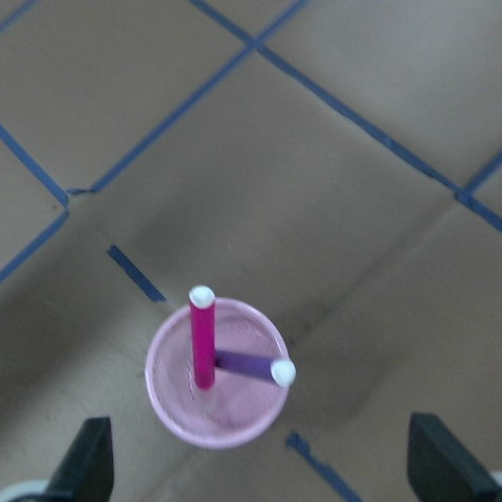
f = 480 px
- the pink pen ahead of fingertips along the gripper's axis: 5.1in
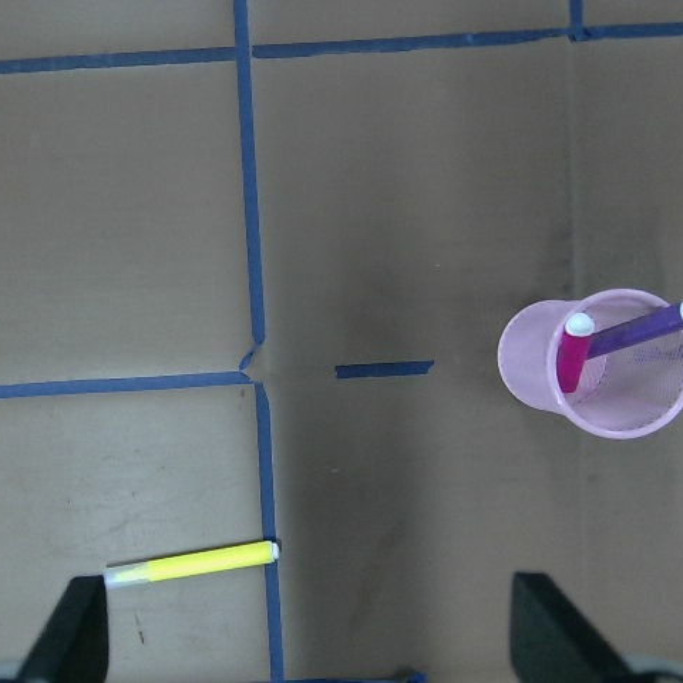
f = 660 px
- the pink pen near (578,327) ahead of fingertips along the gripper's axis: 8.9in
